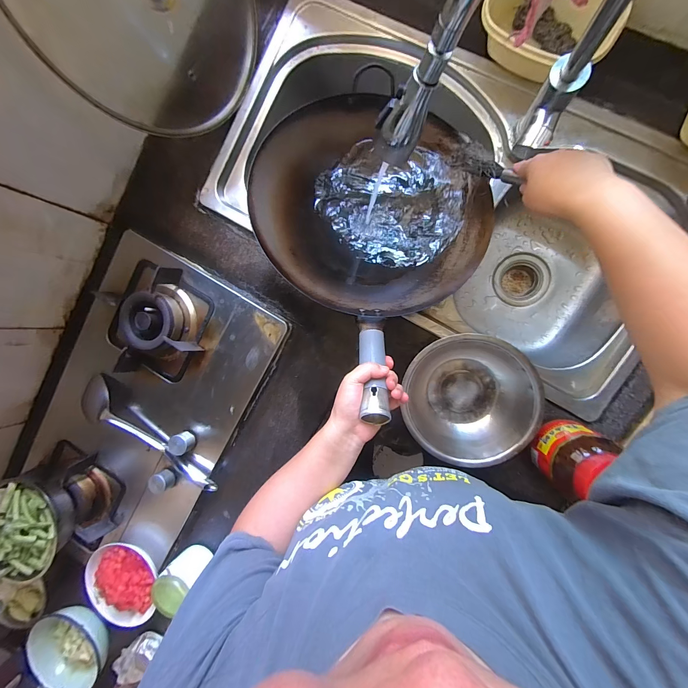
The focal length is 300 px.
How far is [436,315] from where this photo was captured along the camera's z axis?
21.19 inches

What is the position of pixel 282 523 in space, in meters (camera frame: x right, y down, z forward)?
(-0.072, 0.211, 0.350)

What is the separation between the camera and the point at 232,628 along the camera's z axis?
229 millimetres

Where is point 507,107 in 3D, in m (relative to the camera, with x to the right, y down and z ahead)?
(0.269, -0.390, 0.492)

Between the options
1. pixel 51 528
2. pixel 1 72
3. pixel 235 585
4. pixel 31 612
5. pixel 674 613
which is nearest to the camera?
pixel 674 613

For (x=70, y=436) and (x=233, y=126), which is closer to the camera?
(x=233, y=126)

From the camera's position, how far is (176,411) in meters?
0.616

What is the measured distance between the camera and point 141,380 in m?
0.629

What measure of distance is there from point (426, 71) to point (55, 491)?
92.3cm

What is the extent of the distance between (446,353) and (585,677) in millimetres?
377

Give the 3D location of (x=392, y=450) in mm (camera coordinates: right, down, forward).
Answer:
(205, 446, 1257)

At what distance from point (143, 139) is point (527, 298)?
865 mm

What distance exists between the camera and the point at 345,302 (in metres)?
0.478

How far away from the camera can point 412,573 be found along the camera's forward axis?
24.0cm

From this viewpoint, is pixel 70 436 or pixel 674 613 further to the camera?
pixel 70 436

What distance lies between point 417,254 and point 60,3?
2.112ft

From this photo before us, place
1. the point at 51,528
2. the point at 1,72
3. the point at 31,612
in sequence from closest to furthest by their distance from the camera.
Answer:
the point at 1,72
the point at 51,528
the point at 31,612

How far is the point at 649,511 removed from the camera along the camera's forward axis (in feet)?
0.676

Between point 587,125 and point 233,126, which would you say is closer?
point 587,125

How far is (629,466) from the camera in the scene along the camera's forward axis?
24.0 cm

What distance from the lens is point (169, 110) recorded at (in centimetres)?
55.6

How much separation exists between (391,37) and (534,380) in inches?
24.53

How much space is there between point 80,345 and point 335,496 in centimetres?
65.6
